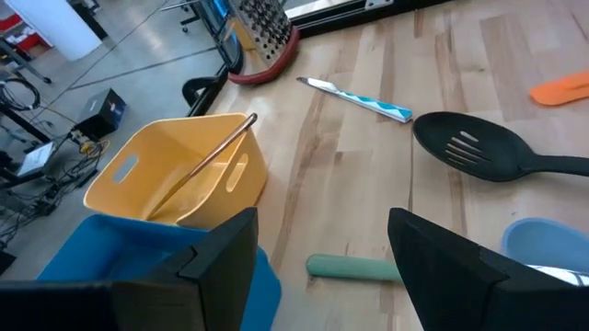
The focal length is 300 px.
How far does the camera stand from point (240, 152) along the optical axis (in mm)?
308

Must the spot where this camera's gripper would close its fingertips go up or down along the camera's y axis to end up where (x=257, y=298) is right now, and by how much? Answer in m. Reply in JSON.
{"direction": "down", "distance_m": 0.081}

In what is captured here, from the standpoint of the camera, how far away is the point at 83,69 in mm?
4483

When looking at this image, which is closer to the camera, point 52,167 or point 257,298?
point 257,298

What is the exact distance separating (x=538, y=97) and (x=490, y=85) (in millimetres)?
51

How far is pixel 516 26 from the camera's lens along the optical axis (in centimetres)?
38.6

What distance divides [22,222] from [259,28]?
2.829 m

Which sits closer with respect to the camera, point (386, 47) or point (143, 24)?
point (386, 47)

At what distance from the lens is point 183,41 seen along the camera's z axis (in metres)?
3.667

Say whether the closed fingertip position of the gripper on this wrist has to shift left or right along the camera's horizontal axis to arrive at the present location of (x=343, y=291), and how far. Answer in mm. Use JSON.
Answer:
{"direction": "right", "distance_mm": 29}

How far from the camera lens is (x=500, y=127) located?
0.280m

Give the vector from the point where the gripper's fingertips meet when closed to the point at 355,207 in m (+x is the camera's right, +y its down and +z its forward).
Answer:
(0.049, 0.020, 0.190)

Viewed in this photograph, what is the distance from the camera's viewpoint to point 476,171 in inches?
10.17

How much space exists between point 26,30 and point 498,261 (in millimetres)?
6410

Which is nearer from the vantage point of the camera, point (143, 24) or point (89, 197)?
point (89, 197)

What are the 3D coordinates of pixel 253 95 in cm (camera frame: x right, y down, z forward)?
(-7.7, -12.9, 52.6)

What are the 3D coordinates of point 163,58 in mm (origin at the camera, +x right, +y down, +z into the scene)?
(-1588, -1307, 3515)

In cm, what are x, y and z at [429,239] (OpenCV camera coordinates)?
(3.5, 1.9, 7.9)

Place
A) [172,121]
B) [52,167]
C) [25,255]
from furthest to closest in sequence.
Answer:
[52,167] → [25,255] → [172,121]

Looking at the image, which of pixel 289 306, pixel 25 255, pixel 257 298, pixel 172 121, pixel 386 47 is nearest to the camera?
pixel 257 298

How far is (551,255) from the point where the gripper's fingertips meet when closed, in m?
0.190

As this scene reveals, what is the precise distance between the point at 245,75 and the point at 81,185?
245.5cm

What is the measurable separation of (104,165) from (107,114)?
0.617m

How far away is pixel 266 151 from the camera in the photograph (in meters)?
0.410

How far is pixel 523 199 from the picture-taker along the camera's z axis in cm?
24.4

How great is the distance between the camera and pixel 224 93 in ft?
1.883

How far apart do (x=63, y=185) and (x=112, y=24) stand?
3771 millimetres
